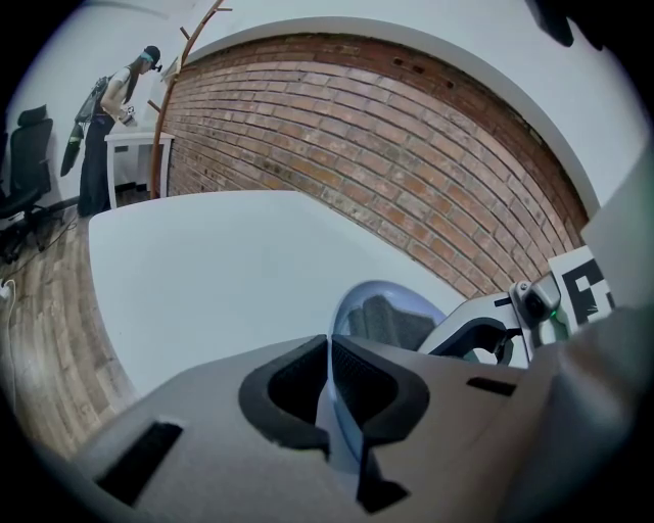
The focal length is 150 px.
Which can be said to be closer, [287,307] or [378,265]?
[287,307]

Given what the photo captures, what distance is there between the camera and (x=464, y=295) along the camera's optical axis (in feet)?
1.59

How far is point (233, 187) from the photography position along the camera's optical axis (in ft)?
2.32

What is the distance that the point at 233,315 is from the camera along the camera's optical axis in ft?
0.42

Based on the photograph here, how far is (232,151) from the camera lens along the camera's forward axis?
63.5 centimetres

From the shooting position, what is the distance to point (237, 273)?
167mm

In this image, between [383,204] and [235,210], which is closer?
[235,210]

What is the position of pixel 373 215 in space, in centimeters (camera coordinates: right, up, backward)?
(16.8, 15.9, -52.3)

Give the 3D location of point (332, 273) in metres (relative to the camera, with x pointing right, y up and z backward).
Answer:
(0.010, -0.023, -0.252)

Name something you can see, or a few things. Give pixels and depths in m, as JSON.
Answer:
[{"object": "brick wall", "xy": [410, 153], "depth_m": 0.408}]

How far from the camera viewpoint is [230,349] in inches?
4.14

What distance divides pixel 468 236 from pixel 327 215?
501 millimetres

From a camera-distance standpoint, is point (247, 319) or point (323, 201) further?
point (323, 201)

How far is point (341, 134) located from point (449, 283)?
68.3 centimetres

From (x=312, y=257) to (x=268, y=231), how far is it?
94 millimetres

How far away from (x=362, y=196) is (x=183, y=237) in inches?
20.25

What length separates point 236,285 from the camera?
15.4cm

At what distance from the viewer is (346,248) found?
1.144ft
